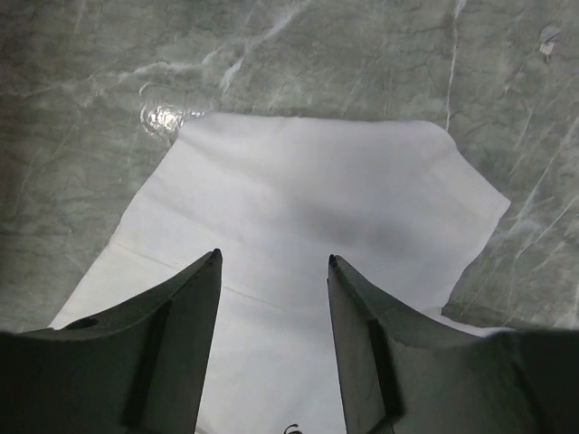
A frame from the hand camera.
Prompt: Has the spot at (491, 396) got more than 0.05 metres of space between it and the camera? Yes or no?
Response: no

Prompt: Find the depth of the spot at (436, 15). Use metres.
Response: 0.204 metres

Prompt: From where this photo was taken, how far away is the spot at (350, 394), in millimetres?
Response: 96 millimetres

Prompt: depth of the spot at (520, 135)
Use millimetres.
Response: 216 millimetres

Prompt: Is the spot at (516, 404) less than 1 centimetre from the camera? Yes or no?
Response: no

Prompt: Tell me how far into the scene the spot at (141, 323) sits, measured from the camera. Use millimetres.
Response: 76 millimetres

